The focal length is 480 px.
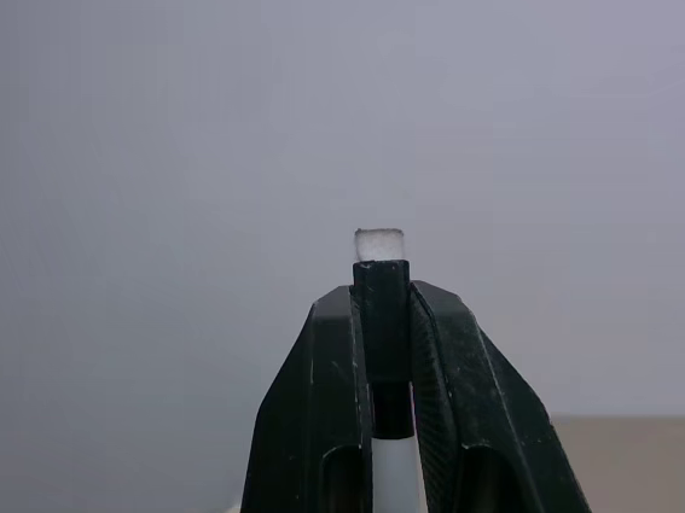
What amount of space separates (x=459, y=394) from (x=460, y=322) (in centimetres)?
1.5

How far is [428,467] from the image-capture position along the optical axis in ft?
0.220

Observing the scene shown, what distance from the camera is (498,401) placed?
0.207ft

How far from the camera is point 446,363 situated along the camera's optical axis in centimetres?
6.8

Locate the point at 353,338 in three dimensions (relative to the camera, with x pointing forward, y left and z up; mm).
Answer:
(75, -2, -13)

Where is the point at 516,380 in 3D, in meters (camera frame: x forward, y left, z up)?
(0.066, -0.024, -0.017)

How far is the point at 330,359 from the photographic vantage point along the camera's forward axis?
0.071 meters

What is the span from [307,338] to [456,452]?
0.092 feet

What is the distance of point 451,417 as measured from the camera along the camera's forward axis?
6.3 cm

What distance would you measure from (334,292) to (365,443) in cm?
3.5

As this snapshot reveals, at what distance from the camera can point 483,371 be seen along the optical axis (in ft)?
0.220

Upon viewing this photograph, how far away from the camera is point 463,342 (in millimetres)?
72

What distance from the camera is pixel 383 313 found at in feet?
0.304

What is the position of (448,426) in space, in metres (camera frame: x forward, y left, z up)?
(0.063, -0.014, -0.022)

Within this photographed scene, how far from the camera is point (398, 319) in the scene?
0.092m
